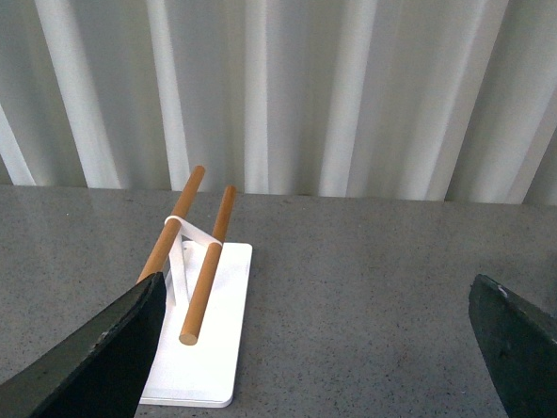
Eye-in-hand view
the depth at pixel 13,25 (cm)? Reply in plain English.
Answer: In camera coordinates, pixel 13,25 has a depth of 57.5 centimetres.
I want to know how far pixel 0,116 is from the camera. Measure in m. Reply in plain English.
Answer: Looking through the camera, pixel 0,116 is about 0.616 metres away.
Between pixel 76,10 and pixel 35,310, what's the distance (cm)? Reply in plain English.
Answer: The distance of pixel 76,10 from pixel 35,310 is about 41.4 centimetres.
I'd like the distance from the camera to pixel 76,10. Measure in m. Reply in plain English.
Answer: Looking through the camera, pixel 76,10 is about 0.533 metres away.
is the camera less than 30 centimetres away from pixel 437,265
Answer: no
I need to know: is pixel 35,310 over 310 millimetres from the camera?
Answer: yes
